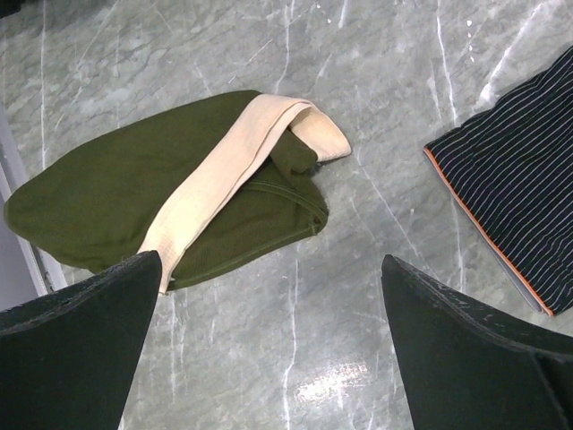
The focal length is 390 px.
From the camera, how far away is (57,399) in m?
0.084

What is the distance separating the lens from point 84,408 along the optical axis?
0.311 ft

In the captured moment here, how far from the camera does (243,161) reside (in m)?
0.309

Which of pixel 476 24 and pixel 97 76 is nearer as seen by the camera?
pixel 476 24

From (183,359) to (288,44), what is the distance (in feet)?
0.927

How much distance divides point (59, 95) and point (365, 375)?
36.5 centimetres

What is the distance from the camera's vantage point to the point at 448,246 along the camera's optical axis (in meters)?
0.304

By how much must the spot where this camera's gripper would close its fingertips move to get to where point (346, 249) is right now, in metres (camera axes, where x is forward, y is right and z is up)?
(0.165, 0.055, -0.010)

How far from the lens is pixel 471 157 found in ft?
0.943

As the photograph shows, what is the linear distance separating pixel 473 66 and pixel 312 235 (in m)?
0.185

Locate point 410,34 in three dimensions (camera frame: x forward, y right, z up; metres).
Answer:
(0.314, 0.101, 0.147)

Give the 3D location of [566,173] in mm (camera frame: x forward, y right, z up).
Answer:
(280, 204, 30)

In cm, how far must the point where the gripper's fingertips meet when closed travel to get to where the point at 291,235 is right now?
16.5

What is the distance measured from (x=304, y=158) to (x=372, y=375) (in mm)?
181

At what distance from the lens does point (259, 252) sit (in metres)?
0.316

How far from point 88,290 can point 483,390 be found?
3.72 inches

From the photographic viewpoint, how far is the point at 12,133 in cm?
35.8

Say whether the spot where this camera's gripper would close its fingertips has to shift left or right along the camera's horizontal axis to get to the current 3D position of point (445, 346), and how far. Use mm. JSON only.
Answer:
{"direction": "right", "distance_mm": 43}

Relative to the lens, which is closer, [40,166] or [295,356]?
[295,356]

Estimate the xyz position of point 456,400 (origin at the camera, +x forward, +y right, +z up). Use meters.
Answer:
(0.084, 0.037, -0.041)

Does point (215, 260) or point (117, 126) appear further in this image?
point (117, 126)

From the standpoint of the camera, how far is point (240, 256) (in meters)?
0.317

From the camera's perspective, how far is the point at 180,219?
0.316m

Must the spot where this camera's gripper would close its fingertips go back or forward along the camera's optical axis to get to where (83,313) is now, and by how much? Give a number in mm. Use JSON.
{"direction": "back", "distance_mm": 55}

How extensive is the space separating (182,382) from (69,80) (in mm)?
290
